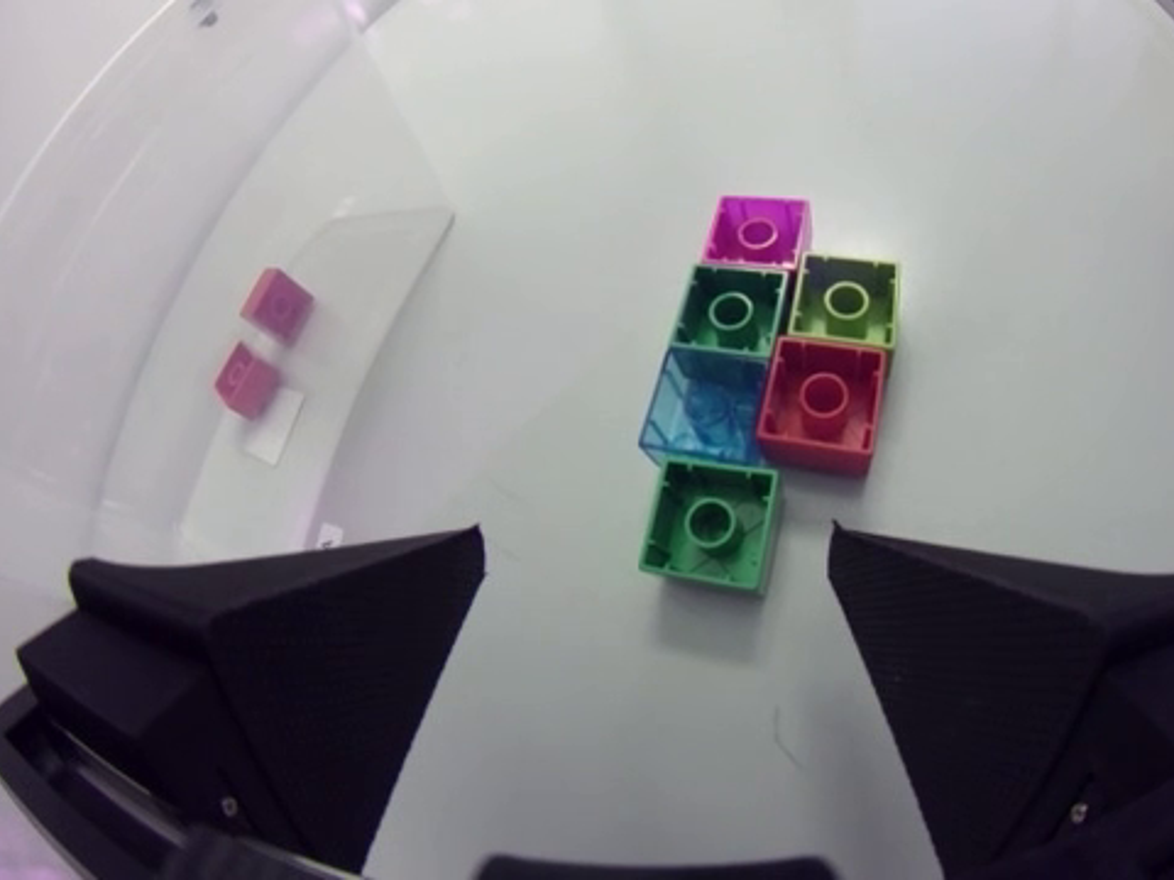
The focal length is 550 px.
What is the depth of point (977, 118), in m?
0.201
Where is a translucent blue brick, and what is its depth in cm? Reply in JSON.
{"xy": [703, 414], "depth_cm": 16.2}
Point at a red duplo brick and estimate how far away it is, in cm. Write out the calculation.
Location: (815, 431)
Endpoints: (766, 397), (878, 414)
Apparent size = √((878 - 766)² + (414 - 397)²) = 113 px
True size ≈ 3.2 cm
Depth = focal length × true size / apparent size = 550 × 3.2 / 113 = 15.6 cm
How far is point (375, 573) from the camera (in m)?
0.065
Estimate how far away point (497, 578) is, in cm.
17.3
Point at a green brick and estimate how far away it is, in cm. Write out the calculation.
Location: (708, 548)
Endpoints: (701, 583), (721, 464)
Apparent size = √((721 - 701)² + (583 - 464)²) = 121 px
True size ≈ 3.2 cm
Depth = focal length × true size / apparent size = 550 × 3.2 / 121 = 14.5 cm
